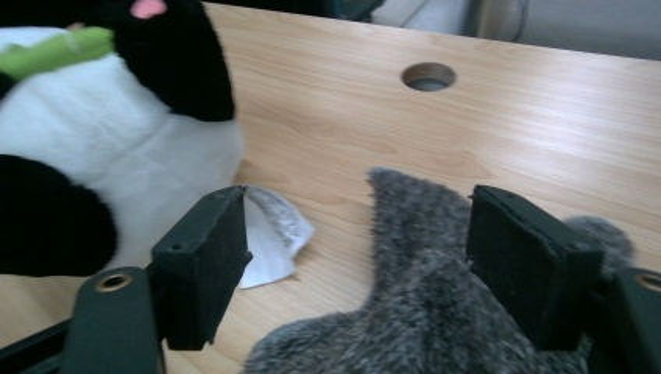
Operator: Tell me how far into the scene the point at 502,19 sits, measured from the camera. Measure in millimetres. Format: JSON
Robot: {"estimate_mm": 1403}
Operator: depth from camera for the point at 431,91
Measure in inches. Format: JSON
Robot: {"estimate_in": 12}
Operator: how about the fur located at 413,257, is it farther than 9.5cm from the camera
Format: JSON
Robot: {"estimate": true}
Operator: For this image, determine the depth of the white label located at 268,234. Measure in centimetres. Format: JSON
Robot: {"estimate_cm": 21}
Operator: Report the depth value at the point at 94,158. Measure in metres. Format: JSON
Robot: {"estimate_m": 0.16}
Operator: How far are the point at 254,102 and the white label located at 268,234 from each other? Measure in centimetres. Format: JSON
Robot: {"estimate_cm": 16}
